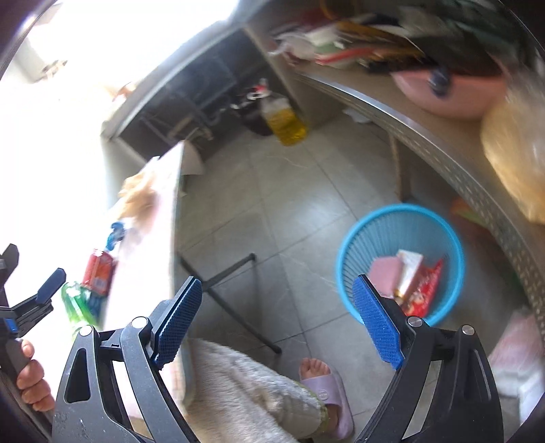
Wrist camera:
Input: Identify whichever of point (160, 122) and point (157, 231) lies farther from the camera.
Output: It would be point (160, 122).
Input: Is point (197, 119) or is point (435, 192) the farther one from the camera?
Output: Farther: point (197, 119)
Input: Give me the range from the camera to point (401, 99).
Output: The camera is 12.0 inches from point (401, 99).
